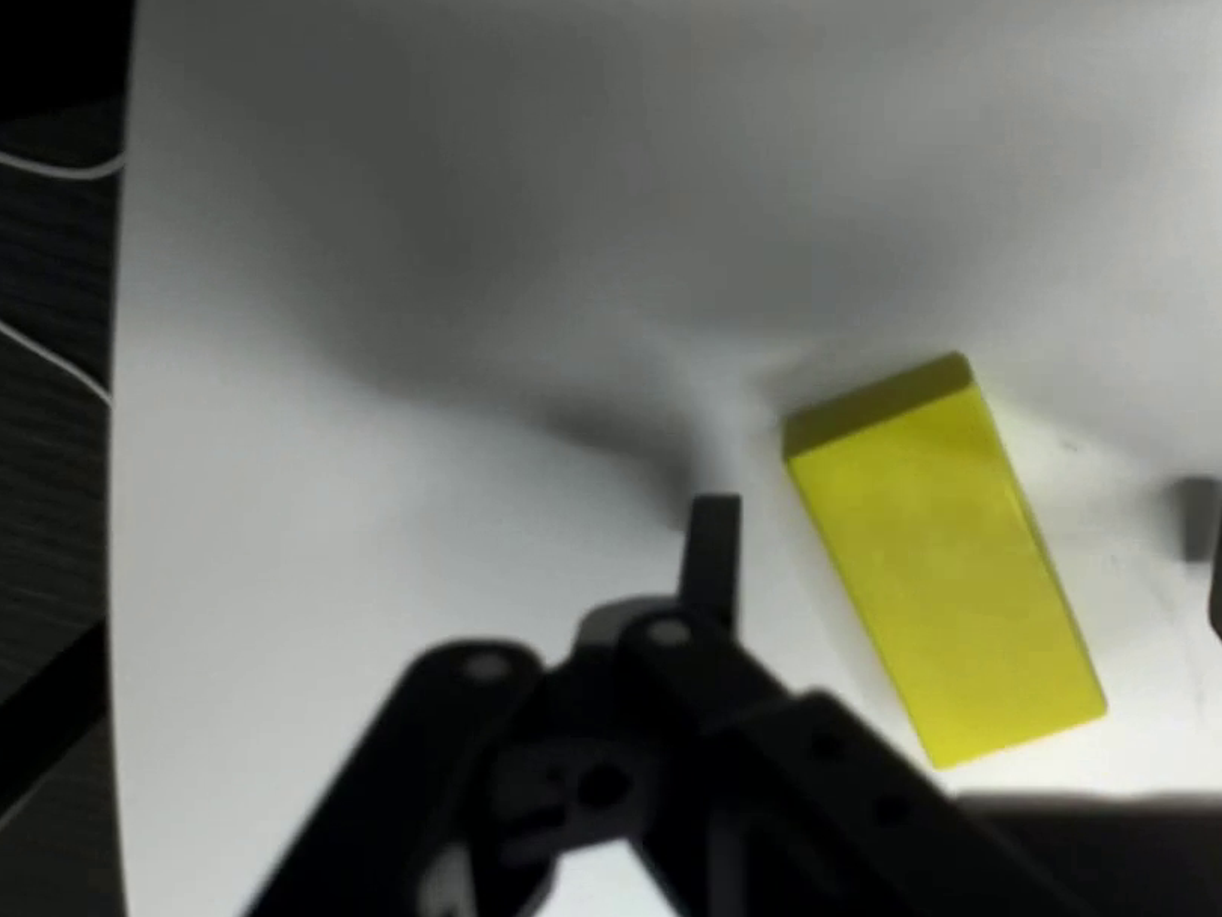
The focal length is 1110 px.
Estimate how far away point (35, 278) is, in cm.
92.3
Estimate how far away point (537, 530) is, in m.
0.175
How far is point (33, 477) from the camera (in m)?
0.997
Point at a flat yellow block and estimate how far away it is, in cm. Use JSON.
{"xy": [946, 581], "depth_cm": 15.9}
